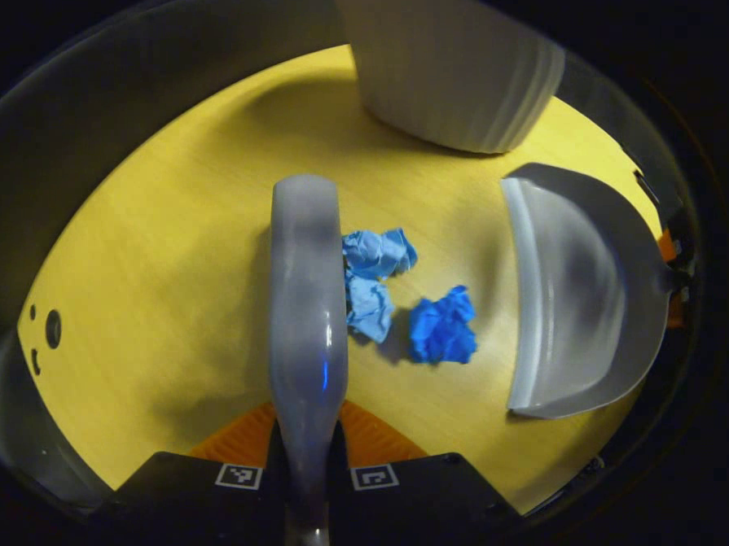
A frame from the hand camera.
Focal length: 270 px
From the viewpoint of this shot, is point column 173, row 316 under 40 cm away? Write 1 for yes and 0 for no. 1
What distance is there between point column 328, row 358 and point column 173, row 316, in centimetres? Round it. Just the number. 13
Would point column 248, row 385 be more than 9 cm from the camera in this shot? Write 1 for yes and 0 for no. 1
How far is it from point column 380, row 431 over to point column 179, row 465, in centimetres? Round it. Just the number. 9
